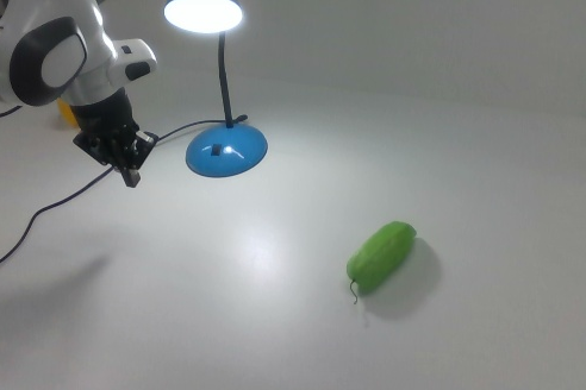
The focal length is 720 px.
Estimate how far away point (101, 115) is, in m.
0.936
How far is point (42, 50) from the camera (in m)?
0.786
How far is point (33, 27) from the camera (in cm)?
79.5
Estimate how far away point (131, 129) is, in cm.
98.1
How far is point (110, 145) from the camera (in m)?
1.004
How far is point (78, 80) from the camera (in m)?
0.889
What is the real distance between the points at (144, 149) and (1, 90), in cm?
23.7
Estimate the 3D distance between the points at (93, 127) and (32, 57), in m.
0.186
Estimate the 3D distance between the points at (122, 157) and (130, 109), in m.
0.074
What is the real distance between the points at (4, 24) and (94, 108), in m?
0.172
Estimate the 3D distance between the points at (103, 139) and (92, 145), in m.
0.040
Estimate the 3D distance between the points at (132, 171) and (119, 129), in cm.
8.8
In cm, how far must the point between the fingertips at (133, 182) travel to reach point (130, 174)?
2.7
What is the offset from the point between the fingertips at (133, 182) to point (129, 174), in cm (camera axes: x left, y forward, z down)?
0.2, -2.6, -1.4
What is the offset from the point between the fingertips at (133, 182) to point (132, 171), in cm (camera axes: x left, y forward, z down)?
-0.4, -2.9, -1.8
